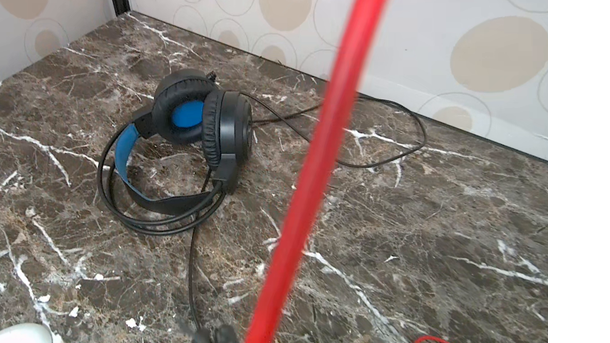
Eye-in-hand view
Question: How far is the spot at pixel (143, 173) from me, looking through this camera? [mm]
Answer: About 405 millimeters

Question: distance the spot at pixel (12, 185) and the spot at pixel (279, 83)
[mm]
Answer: About 456 millimeters

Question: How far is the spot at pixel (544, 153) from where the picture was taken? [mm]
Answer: About 548 millimeters

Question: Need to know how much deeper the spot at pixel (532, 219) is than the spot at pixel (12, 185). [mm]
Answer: About 89 millimeters

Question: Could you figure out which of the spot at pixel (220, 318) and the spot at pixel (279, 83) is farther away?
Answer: The spot at pixel (279, 83)

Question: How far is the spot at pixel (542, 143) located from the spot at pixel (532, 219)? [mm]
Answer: About 155 millimeters

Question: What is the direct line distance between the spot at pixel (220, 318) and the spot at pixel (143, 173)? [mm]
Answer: About 213 millimeters

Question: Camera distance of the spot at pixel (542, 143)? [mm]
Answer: About 544 millimeters

